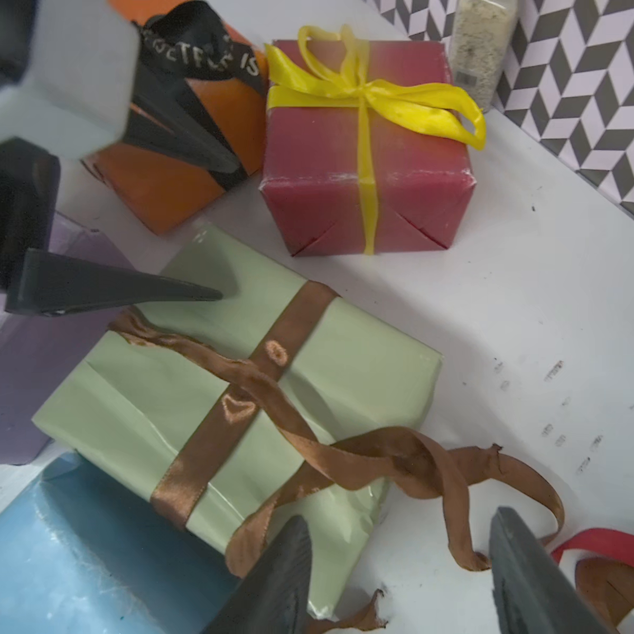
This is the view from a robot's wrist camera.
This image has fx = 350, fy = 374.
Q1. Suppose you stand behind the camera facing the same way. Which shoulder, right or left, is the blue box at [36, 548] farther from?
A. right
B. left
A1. A.

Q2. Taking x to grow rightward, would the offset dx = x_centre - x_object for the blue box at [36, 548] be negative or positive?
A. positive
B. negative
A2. A.

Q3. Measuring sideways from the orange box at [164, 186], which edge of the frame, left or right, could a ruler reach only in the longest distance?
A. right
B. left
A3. A.

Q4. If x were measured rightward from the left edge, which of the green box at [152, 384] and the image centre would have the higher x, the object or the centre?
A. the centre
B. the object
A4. A.

